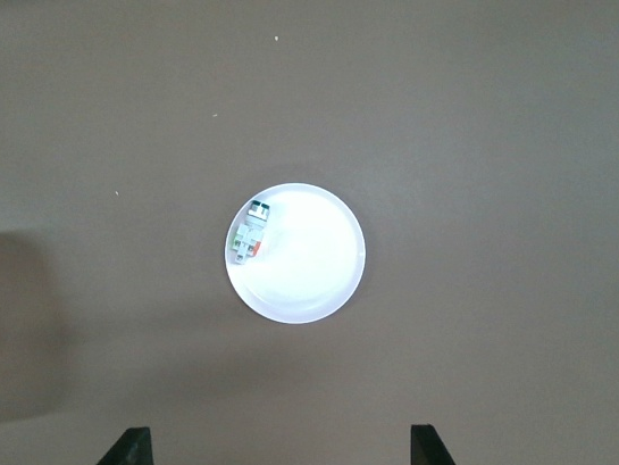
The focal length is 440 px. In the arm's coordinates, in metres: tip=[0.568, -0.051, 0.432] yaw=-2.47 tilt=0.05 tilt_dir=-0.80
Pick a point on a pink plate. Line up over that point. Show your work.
Pink plate: at (320, 295)
Spot straight below the gripper: (301, 298)
Offset right in the picture ≈ 0.027 m
Offset up in the picture ≈ 0.004 m
Picture right, in the arm's axes = (cos(yaw), sin(yaw)) = (cos(-2.47), sin(-2.47)) = (-0.783, -0.622)
Picture up, in the arm's axes = (-sin(yaw), cos(yaw)) = (0.622, -0.783)
Move = offset right × picture right + offset up × picture up = 0.027 × (-0.783, -0.622) + 0.004 × (0.622, -0.783) = (-0.019, -0.020) m
Goal = tip + move = (0.568, -0.051) + (-0.019, -0.020) = (0.549, -0.071) m
Distance to move = √((-0.019)² + (-0.020)²) = 0.028 m
Already lined up (within 0.02 m)? 0.028 ≥ 0.02, so no
